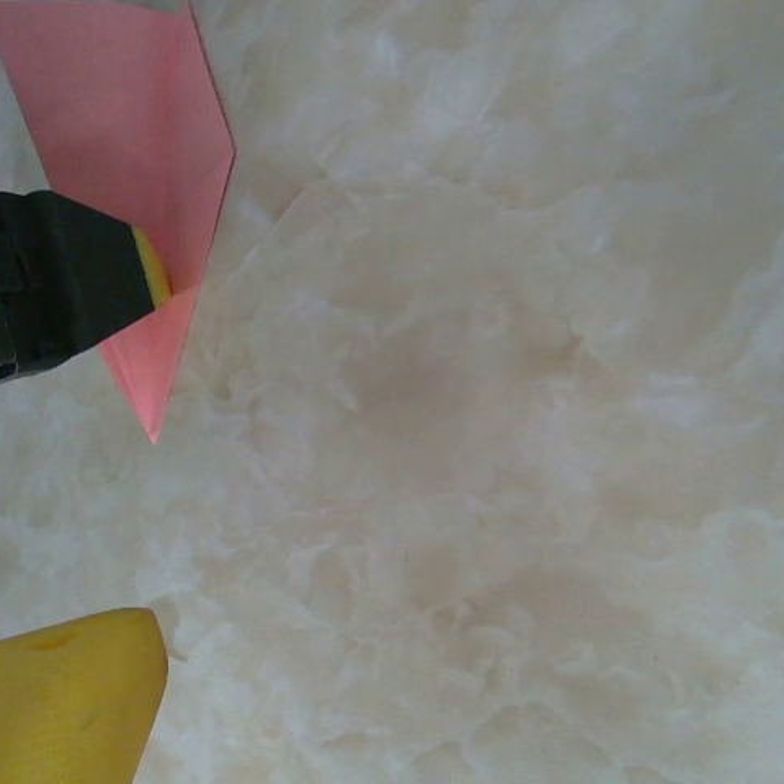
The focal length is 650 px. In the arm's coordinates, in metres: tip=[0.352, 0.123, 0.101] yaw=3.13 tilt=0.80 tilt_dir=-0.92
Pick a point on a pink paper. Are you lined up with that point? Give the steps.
Pink paper: at (110, 77)
Going straight down, the gripper lands at: (662, 573)
Error right in the image: about -0.279 m
Error up in the image: about 0.243 m
Image right, in the arm's axes = (cos(yaw), sin(yaw)) = (cos(3.13), sin(3.13)) = (-1.000, 0.012)
Image up, in the arm's axes = (-sin(yaw), cos(yaw)) = (-0.012, -1.000)
Move = error right * image right + error up * image up = -0.279 * (-1.000, 0.012) + 0.243 * (-0.012, -1.000) = (0.276, -0.246) m
Goal = tip + move = (0.352, 0.123) + (0.276, -0.246) = (0.628, -0.123) m
Length of the move = sqrt(0.276^2 + (-0.246)^2) = 0.370 m
Lined up (within 0.02 m)? 0.370 >= 0.02, so no
